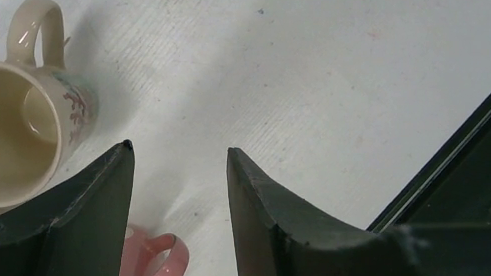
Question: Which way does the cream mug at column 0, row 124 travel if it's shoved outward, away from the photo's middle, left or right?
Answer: Left.

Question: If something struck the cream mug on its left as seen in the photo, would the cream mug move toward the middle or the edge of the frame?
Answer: The middle.

